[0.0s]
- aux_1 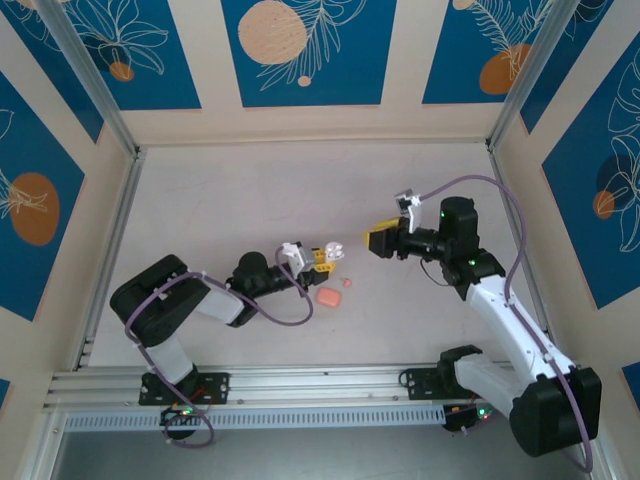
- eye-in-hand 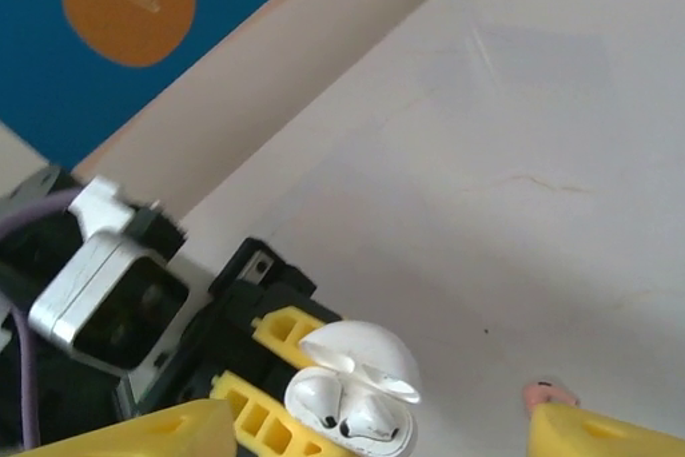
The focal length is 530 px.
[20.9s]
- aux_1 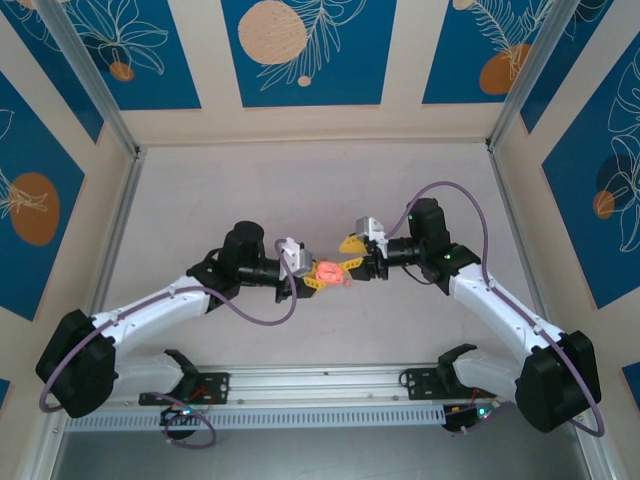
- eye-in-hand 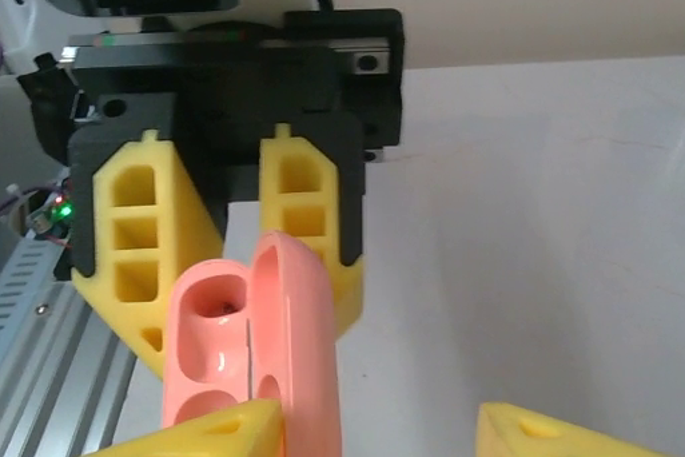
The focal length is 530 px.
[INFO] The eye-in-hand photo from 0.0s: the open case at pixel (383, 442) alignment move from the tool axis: Right 2 mm; down 67 mm
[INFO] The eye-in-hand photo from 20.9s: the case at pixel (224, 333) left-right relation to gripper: Left
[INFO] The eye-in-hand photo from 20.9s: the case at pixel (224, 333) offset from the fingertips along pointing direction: 29 mm
